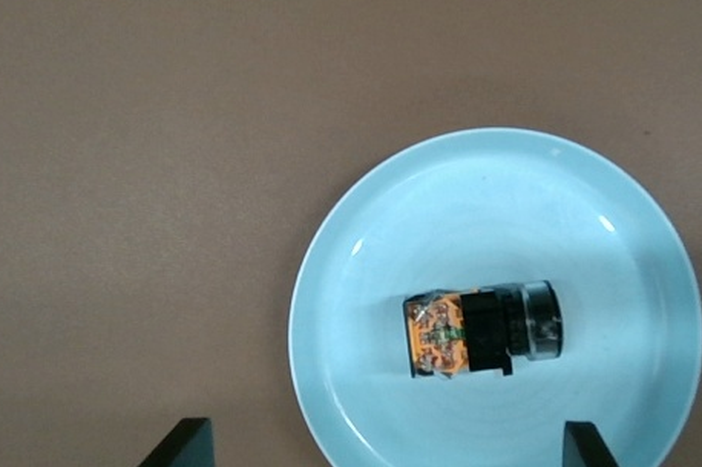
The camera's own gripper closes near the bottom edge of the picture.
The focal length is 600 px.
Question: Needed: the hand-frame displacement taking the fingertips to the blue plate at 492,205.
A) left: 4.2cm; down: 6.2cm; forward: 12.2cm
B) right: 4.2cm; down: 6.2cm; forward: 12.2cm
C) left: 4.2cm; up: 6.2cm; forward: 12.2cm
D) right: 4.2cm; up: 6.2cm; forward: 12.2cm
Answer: D

